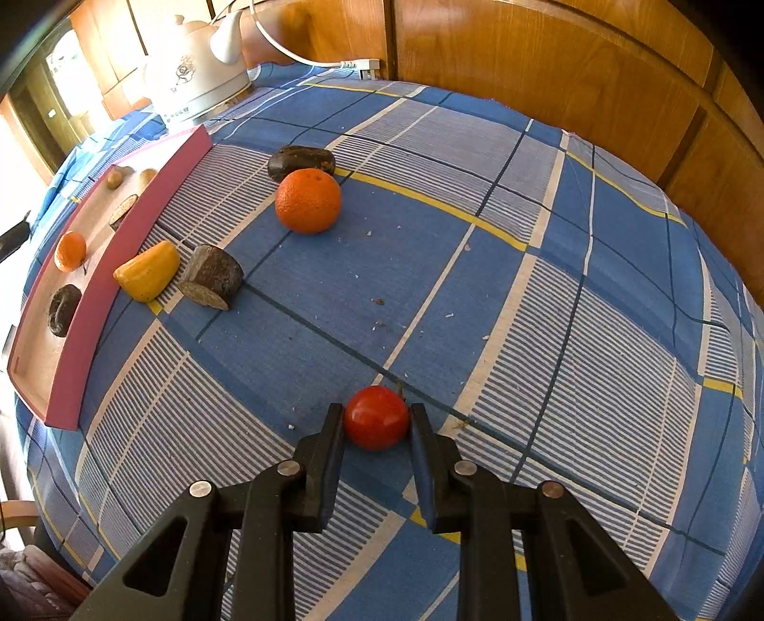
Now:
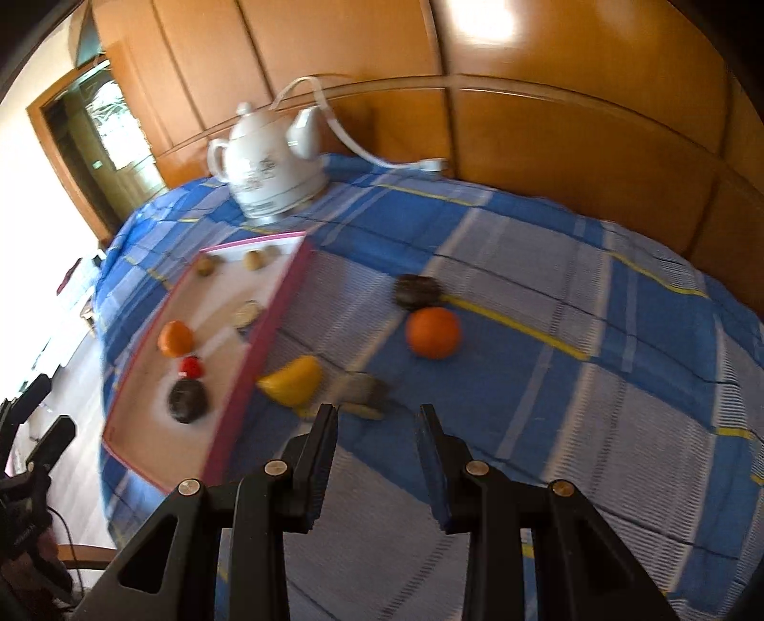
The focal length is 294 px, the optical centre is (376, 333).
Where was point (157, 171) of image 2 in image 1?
[105, 108]
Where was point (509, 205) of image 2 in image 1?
[443, 97]
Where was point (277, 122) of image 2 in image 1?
[200, 30]
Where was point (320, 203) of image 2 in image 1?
[238, 106]
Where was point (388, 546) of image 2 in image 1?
[224, 483]
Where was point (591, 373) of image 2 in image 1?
[529, 266]
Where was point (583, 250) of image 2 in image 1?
[529, 143]
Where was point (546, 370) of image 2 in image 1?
[464, 254]
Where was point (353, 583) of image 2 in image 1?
hidden
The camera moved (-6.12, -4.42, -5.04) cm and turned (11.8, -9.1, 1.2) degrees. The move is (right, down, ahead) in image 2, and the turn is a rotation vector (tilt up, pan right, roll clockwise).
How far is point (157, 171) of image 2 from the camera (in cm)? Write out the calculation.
Match in image 1: (105, 108)
Lens distortion: too large to triangulate
Depth ≈ 107.2 cm
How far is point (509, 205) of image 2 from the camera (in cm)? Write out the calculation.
Match in image 1: (443, 97)
Lens distortion: too large to triangulate
Depth ≈ 33.1 cm
